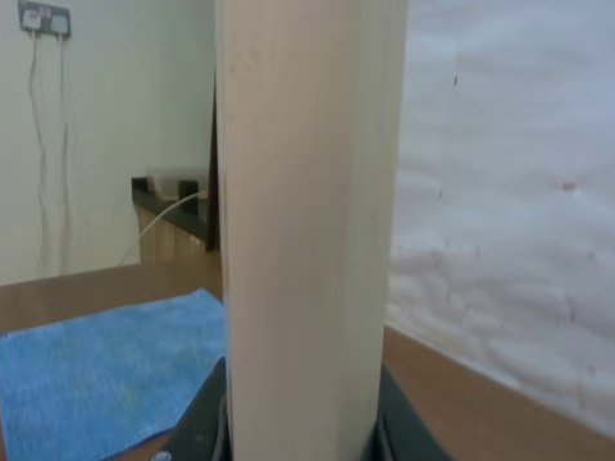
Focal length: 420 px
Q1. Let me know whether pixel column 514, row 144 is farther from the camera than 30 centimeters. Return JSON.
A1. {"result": true}

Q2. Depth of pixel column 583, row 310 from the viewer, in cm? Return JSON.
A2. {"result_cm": 44.5}

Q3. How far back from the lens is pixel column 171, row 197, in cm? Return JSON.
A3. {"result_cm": 143.4}

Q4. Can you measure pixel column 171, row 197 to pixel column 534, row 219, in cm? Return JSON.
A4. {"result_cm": 120.5}

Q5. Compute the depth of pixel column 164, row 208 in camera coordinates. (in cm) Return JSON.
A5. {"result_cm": 136.4}

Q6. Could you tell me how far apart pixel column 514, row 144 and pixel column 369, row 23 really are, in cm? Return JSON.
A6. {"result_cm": 50.0}

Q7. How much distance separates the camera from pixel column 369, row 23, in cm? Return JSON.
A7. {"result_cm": 5.4}

